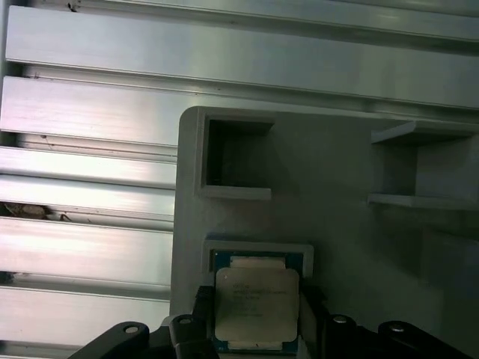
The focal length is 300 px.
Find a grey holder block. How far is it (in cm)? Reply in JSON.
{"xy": [424, 161], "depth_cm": 15.7}
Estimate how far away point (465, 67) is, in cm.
17.2
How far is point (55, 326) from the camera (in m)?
0.169
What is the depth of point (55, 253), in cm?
16.8
